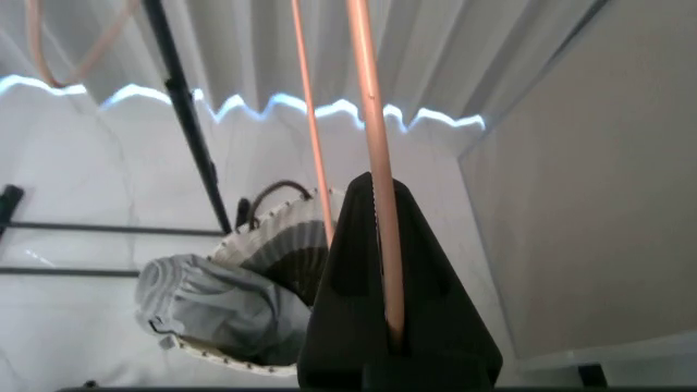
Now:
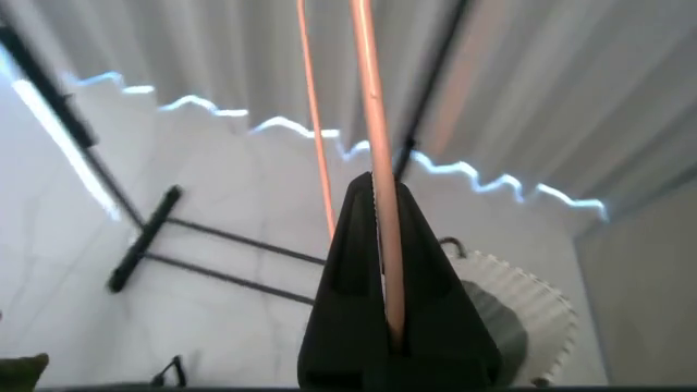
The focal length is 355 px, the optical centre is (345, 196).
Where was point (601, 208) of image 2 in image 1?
[481, 122]
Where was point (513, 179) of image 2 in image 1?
[395, 109]
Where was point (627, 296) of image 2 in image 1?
[502, 202]
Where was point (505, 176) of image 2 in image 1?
[388, 108]
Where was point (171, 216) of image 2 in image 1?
[16, 220]
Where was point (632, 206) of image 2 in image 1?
[501, 115]
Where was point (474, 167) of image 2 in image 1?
[353, 104]
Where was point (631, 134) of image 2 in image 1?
[486, 44]
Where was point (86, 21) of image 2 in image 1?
out of view
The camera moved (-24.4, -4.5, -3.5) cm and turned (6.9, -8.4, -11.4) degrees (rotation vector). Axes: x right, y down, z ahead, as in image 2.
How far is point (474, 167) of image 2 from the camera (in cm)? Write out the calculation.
Same point in image 1: (353, 104)
Lens distortion: small
With the camera's turn undone = (353, 104) rotated by (-6.9, 8.4, 11.4) degrees = (418, 156)
Shift in x = 418 - 474 = -56 px
Pixels from centre = 418 - 345 = 73 px
Depth = (focal length · move right - pixels from centre · move ahead) / shift = (355 · (-24.4) - 73 · (-3.5)) / (-56) = (-8662 - (-255.5)) / (-56) = -8406.5 / (-56) = 150.1 cm
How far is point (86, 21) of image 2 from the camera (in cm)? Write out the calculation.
Same point in image 1: out of view, so can't triangulate
Estimated depth ≈ 134.1 cm
